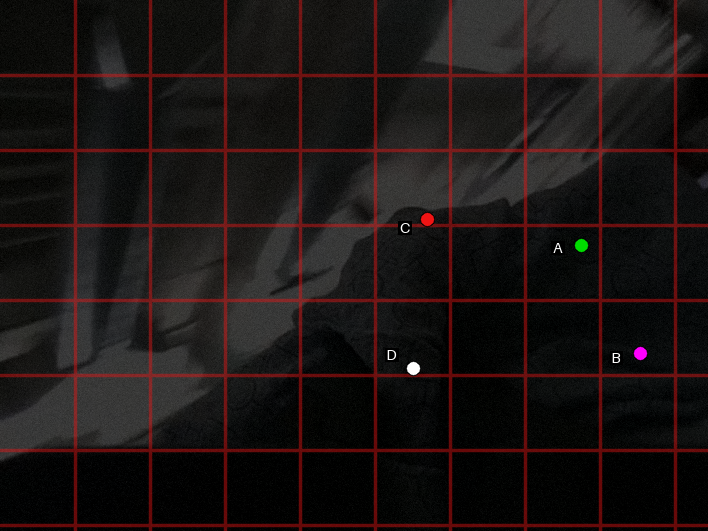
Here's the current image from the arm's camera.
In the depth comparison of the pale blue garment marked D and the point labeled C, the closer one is the pale blue garment marked D.
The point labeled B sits 12.3 centimetres from the camera.
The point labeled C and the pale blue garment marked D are 3.5 centimetres apart.
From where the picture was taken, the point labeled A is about 12.4 centimetres away.
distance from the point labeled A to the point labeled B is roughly 3.2 centimetres
